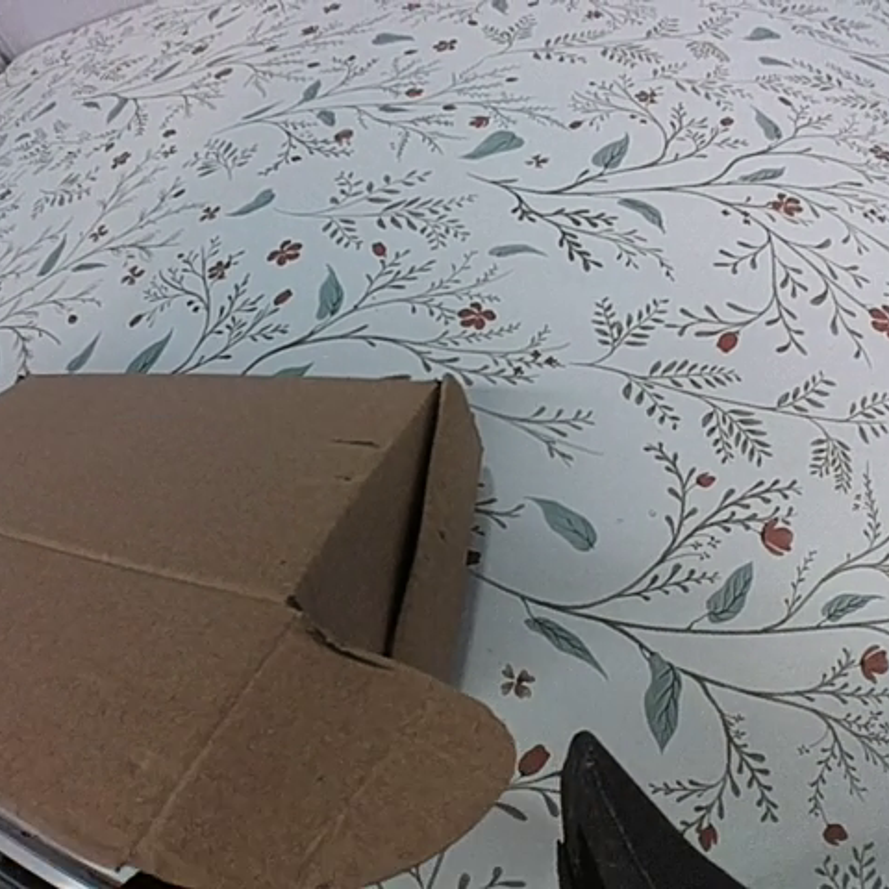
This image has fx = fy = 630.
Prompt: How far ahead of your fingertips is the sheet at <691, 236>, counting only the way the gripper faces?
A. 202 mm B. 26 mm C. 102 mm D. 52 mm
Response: A. 202 mm

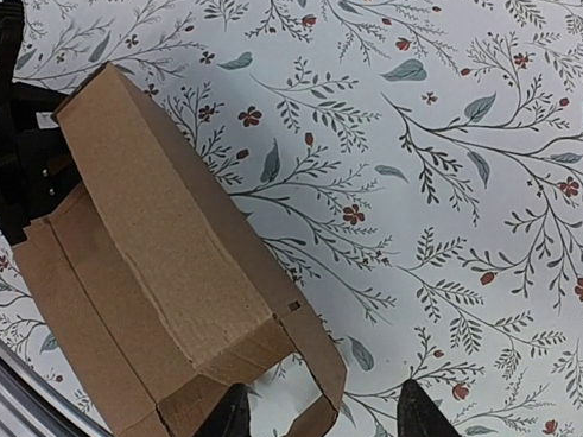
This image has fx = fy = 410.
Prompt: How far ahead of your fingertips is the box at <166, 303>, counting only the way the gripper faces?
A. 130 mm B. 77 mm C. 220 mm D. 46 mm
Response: B. 77 mm

